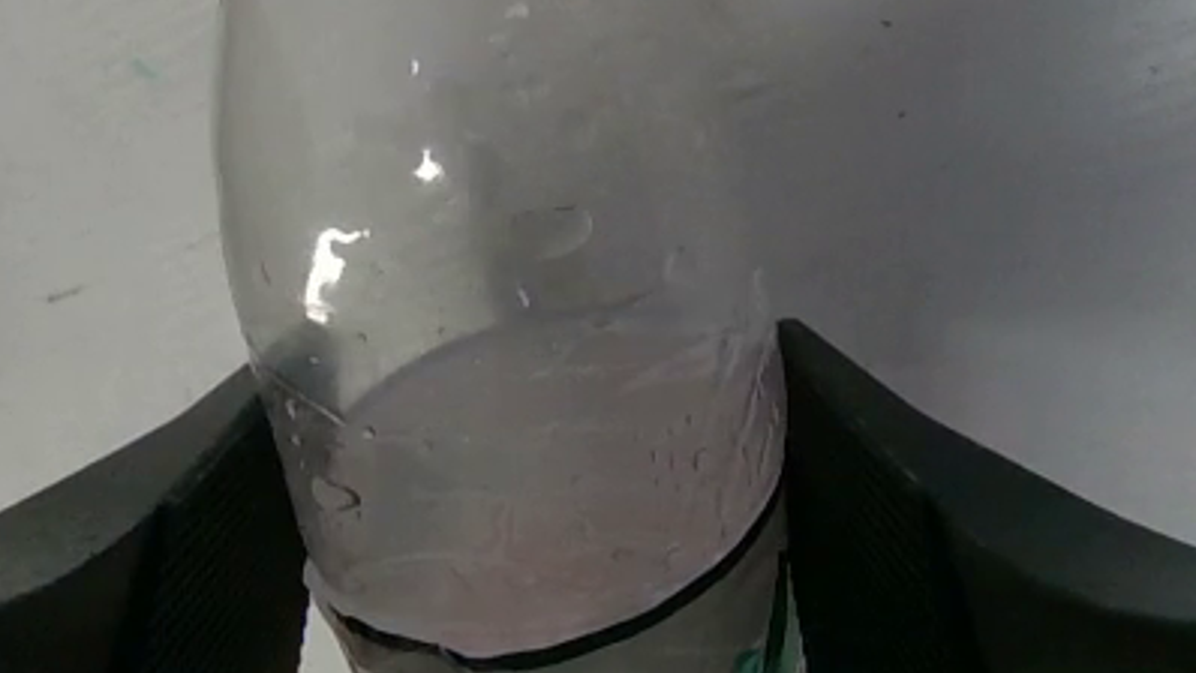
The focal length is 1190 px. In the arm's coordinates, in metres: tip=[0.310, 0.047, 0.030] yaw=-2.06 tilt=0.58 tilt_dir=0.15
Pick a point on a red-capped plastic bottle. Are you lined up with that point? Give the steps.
Red-capped plastic bottle: pixel (485, 193)
Where the gripper would land: (554, 323)
Error right in the picture ≈ 0.009 m (as if seen from straight overhead; perspective puts the point's pixel left of the landing spot)
Error up in the picture ≈ 0.036 m
Picture right, in the arm's axes = (cos(yaw), sin(yaw)) = (cos(-2.06), sin(-2.06)) = (-0.470, -0.883)
Picture up, in the arm's axes = (-sin(yaw), cos(yaw)) = (0.883, -0.470)
Move = error right * picture right + error up * picture up = 0.009 * (-0.470, -0.883) + 0.036 * (0.883, -0.470) = (0.028, -0.025) m
New position = tip + move = (0.310, 0.047) + (0.028, -0.025) = (0.338, 0.022) m
Distance to move = sqrt(0.028^2 + (-0.025)^2) = 0.038 m
Lined up (within 0.02 m)? 0.038 >= 0.02, so no
